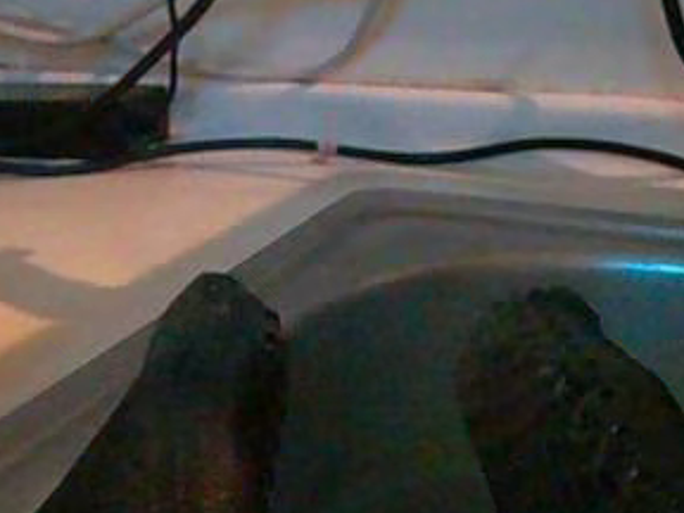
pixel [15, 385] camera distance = 27.6 centimeters.
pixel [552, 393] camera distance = 8.2 centimeters.
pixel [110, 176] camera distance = 47.8 centimeters.
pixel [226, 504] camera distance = 6.8 centimeters.
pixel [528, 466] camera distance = 8.1 centimeters.
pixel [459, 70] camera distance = 46.9 centimeters.
